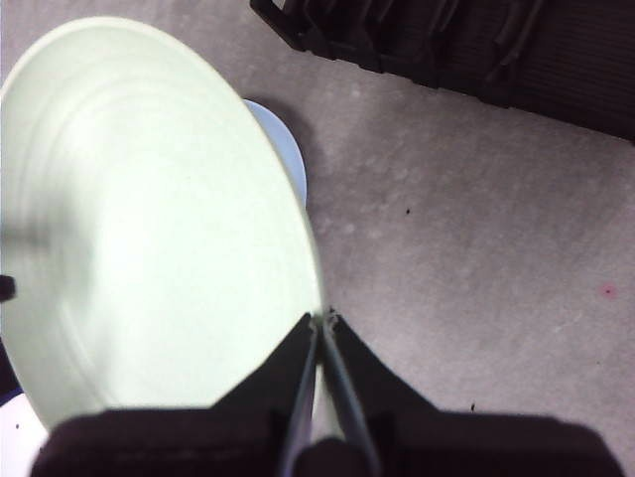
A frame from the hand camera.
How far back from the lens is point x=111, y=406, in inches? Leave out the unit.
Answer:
7.7
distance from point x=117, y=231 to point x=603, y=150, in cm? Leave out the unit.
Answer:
33.1
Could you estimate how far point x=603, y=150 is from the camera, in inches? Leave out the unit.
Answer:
13.1
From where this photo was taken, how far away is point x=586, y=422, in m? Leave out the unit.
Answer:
0.323
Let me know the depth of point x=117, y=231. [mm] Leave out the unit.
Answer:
181
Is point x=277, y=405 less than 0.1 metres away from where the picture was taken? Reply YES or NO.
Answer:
YES
